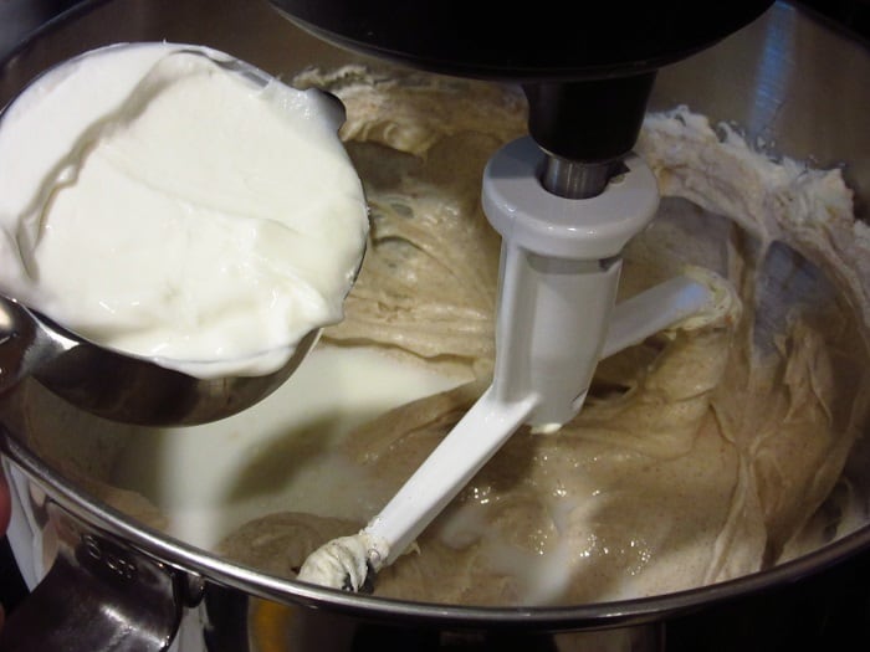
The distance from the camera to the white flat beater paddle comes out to 35.3 centimetres.
